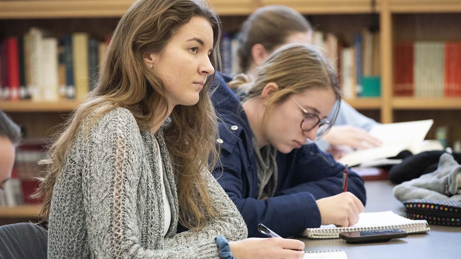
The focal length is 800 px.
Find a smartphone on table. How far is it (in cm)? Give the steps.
Location: (372, 235)
Endpoints: (340, 238), (407, 233)
Apparent size = sqrt((407 - 340)^2 + (238 - 233)^2) = 67 px
Physical size: about 15.1 cm
Distance from the camera = focal length * physical size / apparent size = 800 * 15.1 / 67 = 180.3 cm
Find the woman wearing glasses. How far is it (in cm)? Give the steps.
Location: (281, 148)
Endpoints: (271, 54), (297, 232)
Apparent size = sqrt((297 - 271)^2 + (232 - 54)^2) = 180 px
Physical size: about 47.0 cm
Distance from the camera = focal length * physical size / apparent size = 800 * 47.0 / 180 = 208.9 cm
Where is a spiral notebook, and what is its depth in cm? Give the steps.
Location: (370, 225)
Endpoints: (301, 233), (425, 220)
Apparent size = sqrt((425 - 301)^2 + (233 - 220)^2) = 125 px
Physical size: about 28.8 cm
Distance from the camera = focal length * physical size / apparent size = 800 * 28.8 / 125 = 184.3 cm
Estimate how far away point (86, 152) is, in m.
1.549
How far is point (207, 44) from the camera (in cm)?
171.6
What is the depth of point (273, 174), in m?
2.184
